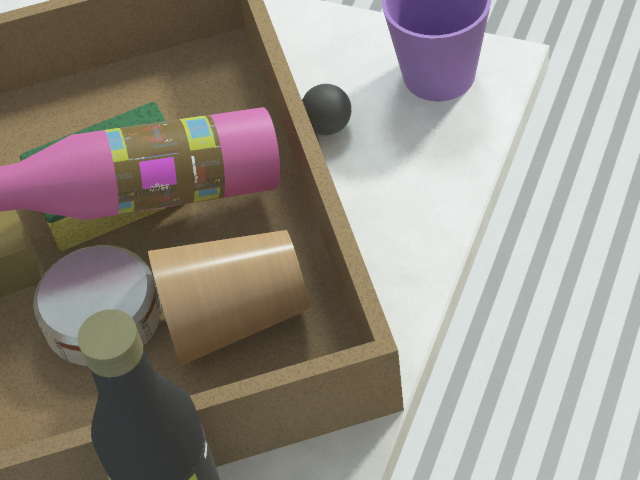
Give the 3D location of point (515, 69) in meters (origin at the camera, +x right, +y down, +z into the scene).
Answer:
(0.155, -0.135, 1.073)

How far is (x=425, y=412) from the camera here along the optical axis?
6.414 ft

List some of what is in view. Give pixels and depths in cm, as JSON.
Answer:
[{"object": "bottle", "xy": [139, 408], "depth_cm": 71.0}, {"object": "cup", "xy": [437, 55], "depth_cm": 100.7}]

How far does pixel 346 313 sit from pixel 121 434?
263 millimetres

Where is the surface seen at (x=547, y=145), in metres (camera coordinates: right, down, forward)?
(0.376, -0.156, 2.232)

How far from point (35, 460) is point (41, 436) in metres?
0.09

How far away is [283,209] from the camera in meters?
1.01

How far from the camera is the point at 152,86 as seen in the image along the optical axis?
1.10 meters

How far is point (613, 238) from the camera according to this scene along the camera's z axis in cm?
210.7

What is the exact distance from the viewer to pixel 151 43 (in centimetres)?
111.2

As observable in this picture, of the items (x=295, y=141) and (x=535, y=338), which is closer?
(x=295, y=141)

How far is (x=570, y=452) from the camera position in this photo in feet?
6.22

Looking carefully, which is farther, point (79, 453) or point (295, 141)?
point (295, 141)

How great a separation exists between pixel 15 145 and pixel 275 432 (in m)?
0.35

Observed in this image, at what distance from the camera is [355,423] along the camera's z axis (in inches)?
35.20

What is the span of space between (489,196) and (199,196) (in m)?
0.22

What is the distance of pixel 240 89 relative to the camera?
1.08 meters

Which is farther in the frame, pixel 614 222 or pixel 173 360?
pixel 614 222
